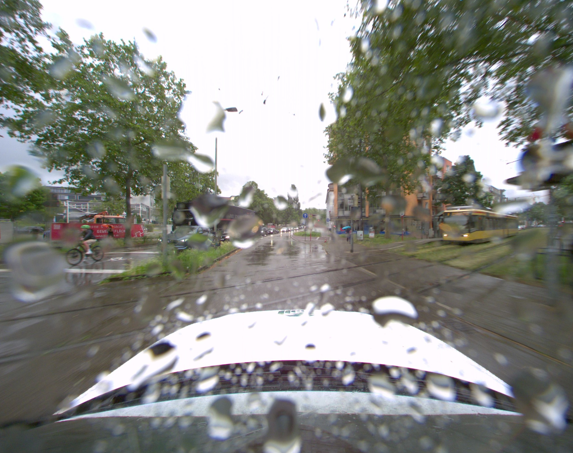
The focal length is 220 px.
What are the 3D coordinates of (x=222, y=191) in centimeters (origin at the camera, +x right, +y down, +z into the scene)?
(-1115, -597, 3844)

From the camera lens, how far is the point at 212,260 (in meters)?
9.44

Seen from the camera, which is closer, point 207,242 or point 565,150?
point 565,150

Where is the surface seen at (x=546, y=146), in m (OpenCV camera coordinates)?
(5.08, -1.55, 4.14)

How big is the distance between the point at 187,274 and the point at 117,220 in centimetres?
2375

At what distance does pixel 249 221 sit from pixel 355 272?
26004mm

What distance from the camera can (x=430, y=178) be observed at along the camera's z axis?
39109mm

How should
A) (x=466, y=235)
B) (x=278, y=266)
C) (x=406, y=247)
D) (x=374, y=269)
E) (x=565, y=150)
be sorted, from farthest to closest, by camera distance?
1. (x=466, y=235)
2. (x=406, y=247)
3. (x=278, y=266)
4. (x=374, y=269)
5. (x=565, y=150)

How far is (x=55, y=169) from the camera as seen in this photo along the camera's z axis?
16.6 m

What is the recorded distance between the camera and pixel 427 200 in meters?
38.2

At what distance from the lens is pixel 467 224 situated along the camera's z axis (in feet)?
58.4

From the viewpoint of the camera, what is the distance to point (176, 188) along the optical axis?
1915 centimetres

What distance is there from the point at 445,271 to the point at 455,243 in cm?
1414

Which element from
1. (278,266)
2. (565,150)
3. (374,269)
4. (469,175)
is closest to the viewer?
(565,150)

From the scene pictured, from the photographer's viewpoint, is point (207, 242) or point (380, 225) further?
point (380, 225)

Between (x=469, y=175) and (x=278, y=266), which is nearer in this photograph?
(x=278, y=266)

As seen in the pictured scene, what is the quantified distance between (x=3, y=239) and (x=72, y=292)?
59.7 feet

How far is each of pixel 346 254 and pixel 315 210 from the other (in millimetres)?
12996

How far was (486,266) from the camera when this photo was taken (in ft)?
25.4

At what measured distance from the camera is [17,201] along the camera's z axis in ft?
98.2

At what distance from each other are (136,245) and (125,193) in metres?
7.51

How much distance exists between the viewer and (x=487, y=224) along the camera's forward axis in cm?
1865

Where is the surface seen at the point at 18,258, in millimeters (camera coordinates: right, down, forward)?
(-13132, 1554, 11158)
